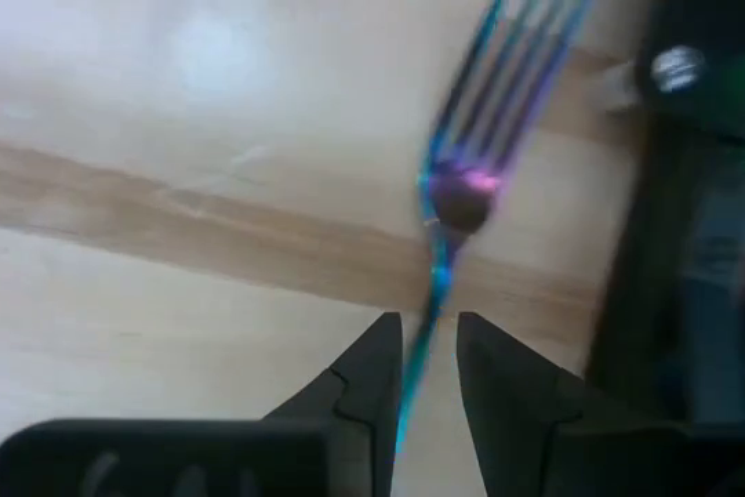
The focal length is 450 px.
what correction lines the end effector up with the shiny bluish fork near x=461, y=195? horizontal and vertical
Right: 1.1 centimeters, up: 2.6 centimeters
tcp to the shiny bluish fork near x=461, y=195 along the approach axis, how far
2.9 centimeters
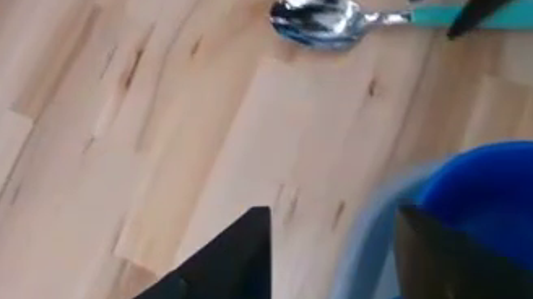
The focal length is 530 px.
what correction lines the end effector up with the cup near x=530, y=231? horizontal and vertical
Right: 10.7 centimeters, down: 7.5 centimeters
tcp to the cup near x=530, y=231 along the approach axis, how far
12.9 centimeters
